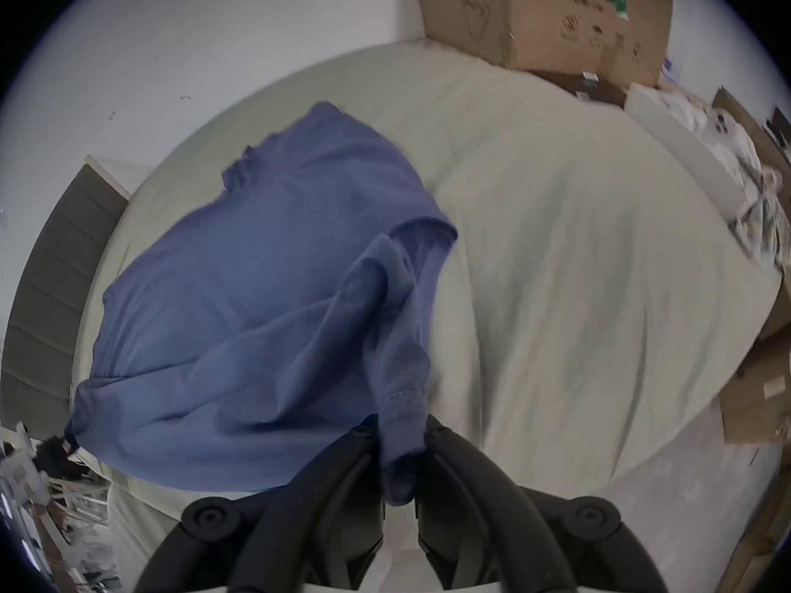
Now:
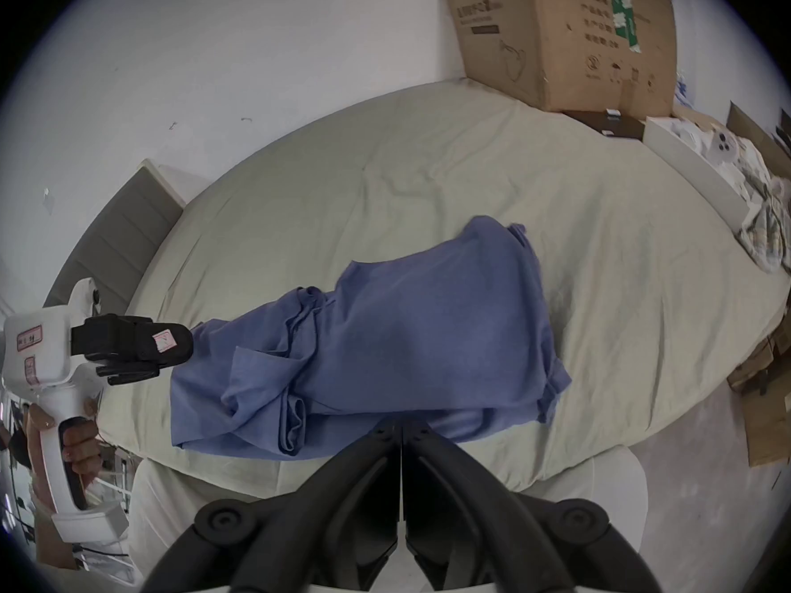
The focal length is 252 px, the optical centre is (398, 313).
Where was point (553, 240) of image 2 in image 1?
[501, 228]
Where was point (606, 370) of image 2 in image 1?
[558, 413]
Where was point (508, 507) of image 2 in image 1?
on the gripper
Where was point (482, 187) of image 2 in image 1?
[415, 158]
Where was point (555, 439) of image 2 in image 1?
hidden
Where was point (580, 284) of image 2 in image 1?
[533, 293]
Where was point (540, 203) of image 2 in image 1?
[489, 177]
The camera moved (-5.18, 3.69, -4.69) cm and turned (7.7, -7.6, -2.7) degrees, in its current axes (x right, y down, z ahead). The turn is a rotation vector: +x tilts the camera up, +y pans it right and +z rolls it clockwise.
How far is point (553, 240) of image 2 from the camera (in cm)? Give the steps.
Match in image 1: (501, 228)
Lens distortion: too large to triangulate
Depth by eye ≈ 21.8 cm
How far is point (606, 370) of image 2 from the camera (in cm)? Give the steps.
Match in image 1: (558, 413)
Lens distortion: too large to triangulate
Depth by eye ≈ 14.9 cm
